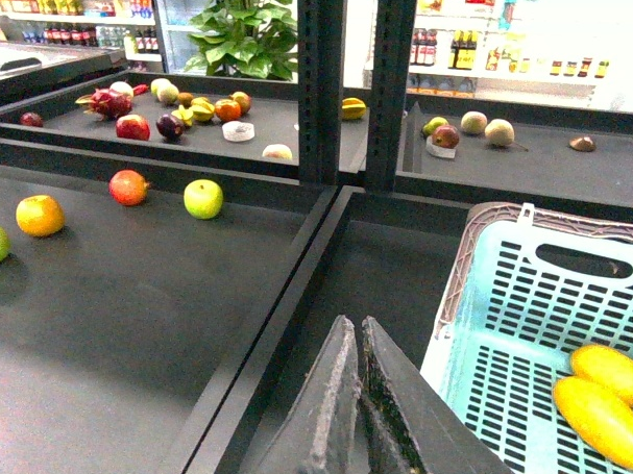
range to the surface at <58, 280>: 73 cm
depth reading for the surface at <339, 404>: 7 cm
distance camera to the surface at <147, 127>: 126 cm
3D dist the surface at <188, 97> to the surface at <339, 404>: 166 cm
nearest to cam (the surface at <188, 97>|the surface at <369, 169>): the surface at <369, 169>
more distant of the surface at <249, 369> / the surface at <86, 96>: the surface at <86, 96>
Euclidean the surface at <86, 96>–the surface at <369, 169>: 127 cm
